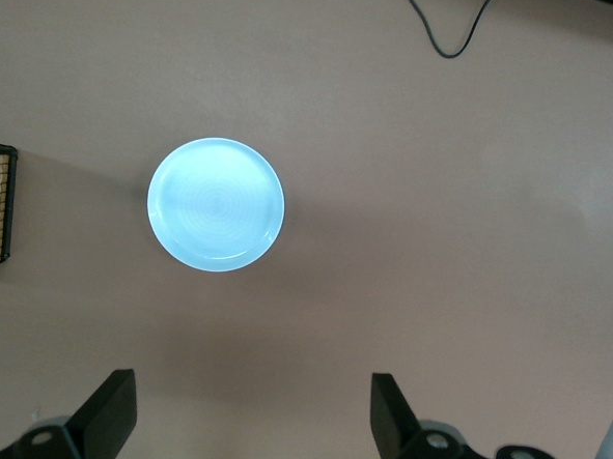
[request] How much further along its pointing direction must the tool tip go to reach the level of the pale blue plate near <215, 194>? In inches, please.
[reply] Around 16.1 in.
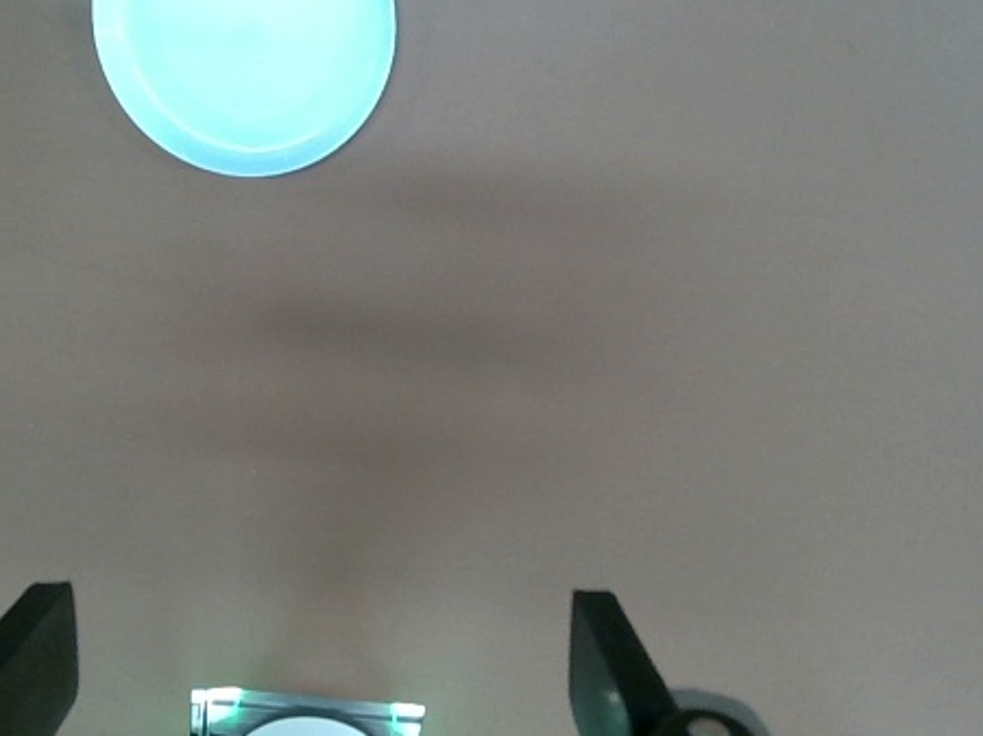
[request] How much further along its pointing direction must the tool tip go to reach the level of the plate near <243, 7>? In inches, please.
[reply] Around 15.3 in.
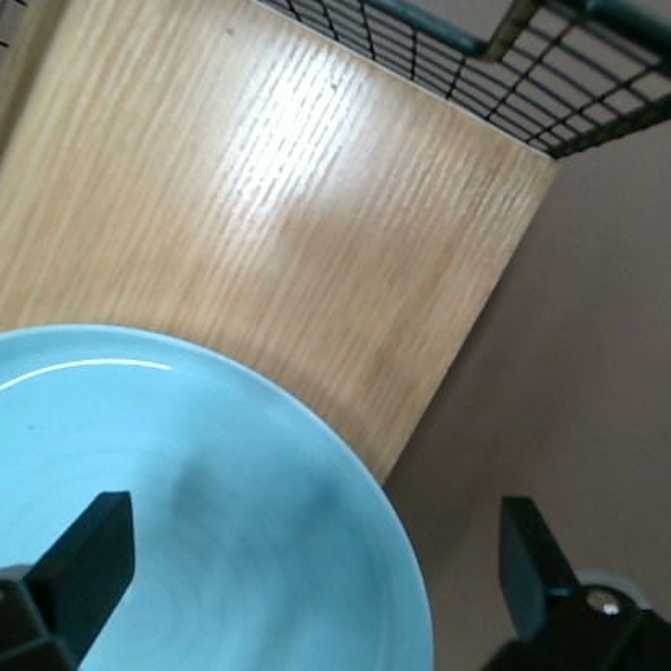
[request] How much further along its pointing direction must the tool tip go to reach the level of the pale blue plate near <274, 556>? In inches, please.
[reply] Around 0.8 in.
